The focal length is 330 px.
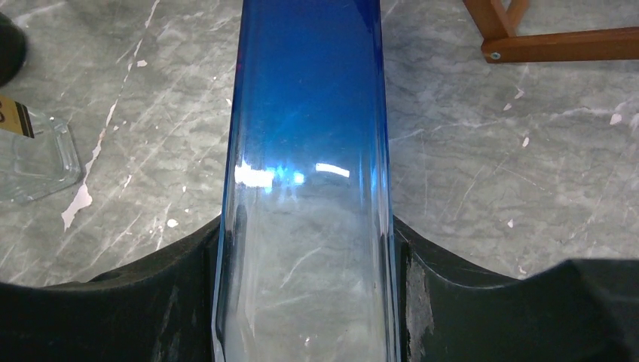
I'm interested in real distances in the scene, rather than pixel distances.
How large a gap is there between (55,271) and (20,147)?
0.339 ft

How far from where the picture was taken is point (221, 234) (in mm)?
111

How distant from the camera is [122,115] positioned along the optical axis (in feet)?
0.906

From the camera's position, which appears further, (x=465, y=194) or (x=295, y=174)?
(x=465, y=194)

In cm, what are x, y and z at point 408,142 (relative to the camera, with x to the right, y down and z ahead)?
(6.7, -2.9, 26.4)

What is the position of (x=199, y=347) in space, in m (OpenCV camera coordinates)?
(-0.038, 0.050, 0.096)

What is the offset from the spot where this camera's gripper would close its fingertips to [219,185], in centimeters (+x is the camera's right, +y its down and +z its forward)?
(-8.0, -1.3, 11.5)

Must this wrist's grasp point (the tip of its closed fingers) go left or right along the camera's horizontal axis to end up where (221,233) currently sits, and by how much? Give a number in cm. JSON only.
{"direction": "left", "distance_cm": 3.0}

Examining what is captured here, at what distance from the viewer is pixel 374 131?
0.122 meters

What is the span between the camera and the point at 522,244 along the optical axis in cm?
25.0

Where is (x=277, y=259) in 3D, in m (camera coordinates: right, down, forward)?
(-0.016, 0.027, 0.110)

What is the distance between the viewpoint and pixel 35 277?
259 mm

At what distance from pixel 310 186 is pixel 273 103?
0.035m

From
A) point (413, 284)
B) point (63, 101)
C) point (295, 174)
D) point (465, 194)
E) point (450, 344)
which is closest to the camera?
point (450, 344)

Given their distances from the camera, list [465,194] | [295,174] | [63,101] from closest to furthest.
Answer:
[295,174]
[465,194]
[63,101]

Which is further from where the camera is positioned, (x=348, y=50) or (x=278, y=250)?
(x=348, y=50)

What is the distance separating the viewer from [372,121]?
123mm

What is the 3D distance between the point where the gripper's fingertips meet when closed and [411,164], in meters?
0.138

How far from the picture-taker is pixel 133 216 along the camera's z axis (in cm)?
26.3

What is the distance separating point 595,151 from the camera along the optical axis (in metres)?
0.258

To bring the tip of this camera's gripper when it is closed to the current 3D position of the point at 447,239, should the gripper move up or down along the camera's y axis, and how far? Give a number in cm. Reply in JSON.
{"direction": "down", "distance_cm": 2.8}

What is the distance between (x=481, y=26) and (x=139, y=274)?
0.874ft

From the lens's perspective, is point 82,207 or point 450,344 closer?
point 450,344

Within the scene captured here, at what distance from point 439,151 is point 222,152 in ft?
0.578

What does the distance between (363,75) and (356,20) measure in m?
0.027

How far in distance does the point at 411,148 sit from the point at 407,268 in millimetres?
176

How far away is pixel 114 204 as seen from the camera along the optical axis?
266mm
